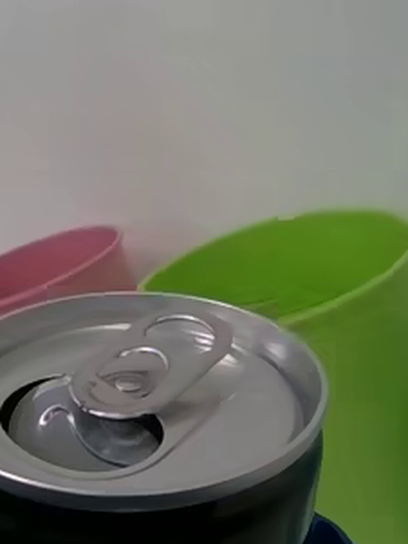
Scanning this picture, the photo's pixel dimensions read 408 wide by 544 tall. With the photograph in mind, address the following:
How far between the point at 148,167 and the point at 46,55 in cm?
13.9

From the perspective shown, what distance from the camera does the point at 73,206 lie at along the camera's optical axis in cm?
69.2

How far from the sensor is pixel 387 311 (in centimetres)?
34.8

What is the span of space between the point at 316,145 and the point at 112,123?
0.193 m

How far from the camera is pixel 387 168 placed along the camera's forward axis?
0.477 meters

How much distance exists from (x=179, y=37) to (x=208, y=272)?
0.181 m

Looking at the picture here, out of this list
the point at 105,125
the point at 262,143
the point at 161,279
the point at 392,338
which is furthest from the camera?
the point at 105,125

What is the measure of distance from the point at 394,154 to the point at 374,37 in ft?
0.243

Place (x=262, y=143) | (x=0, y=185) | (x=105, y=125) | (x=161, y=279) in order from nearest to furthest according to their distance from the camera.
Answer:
(x=161, y=279), (x=262, y=143), (x=105, y=125), (x=0, y=185)

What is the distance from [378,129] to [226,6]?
0.440 feet

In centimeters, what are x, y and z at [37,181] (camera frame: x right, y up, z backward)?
(-16.9, 9.1, -70.9)

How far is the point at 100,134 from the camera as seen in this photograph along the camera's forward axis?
624mm

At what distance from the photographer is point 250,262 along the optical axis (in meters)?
0.483

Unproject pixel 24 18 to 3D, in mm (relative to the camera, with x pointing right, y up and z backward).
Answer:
(-158, 223, -616)

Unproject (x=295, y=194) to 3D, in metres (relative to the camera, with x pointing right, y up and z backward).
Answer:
(0.065, 0.056, -0.529)

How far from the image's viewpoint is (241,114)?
0.526 m

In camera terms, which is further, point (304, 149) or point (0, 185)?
point (0, 185)

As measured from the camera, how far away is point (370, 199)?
493 mm

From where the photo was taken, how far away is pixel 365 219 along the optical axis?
437mm

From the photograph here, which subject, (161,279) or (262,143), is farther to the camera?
(262,143)

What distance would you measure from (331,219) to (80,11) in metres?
0.279

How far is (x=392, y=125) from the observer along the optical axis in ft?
1.516

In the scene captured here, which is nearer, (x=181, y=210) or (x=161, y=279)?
(x=161, y=279)
